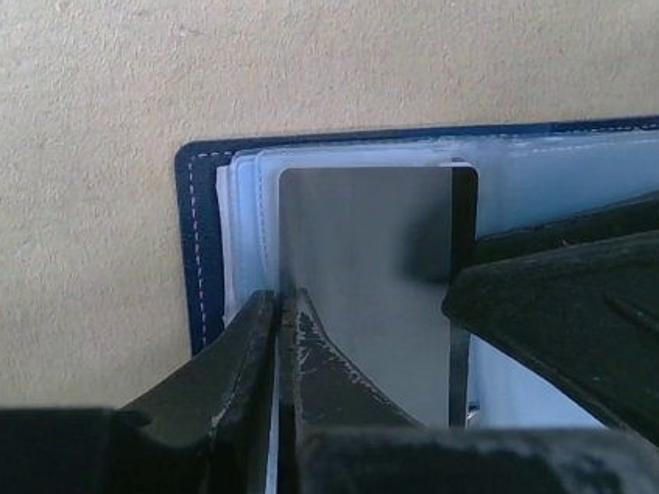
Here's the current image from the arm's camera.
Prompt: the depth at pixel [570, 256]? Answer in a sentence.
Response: In this image, the depth of pixel [570, 256] is roughly 135 mm.

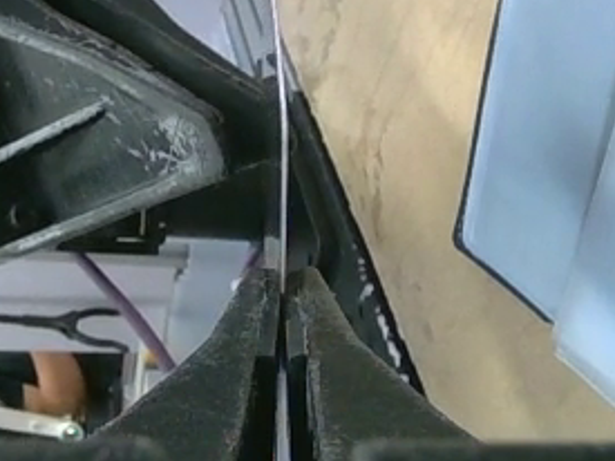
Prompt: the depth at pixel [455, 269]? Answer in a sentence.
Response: In this image, the depth of pixel [455, 269] is roughly 296 mm.

